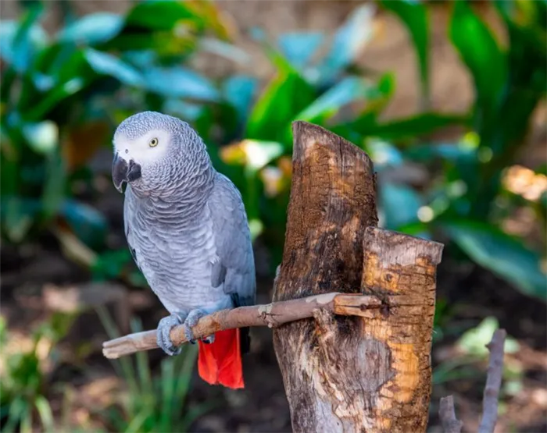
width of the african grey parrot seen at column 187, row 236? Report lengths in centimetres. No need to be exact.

approx. 13cm

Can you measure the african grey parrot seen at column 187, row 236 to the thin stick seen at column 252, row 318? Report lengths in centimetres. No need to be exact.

approx. 16cm

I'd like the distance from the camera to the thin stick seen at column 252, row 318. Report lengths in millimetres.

approx. 972mm

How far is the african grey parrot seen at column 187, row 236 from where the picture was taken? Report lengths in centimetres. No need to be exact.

approx. 109cm

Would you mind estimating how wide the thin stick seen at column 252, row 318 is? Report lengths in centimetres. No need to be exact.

approx. 2cm

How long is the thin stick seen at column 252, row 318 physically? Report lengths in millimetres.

approx. 295mm

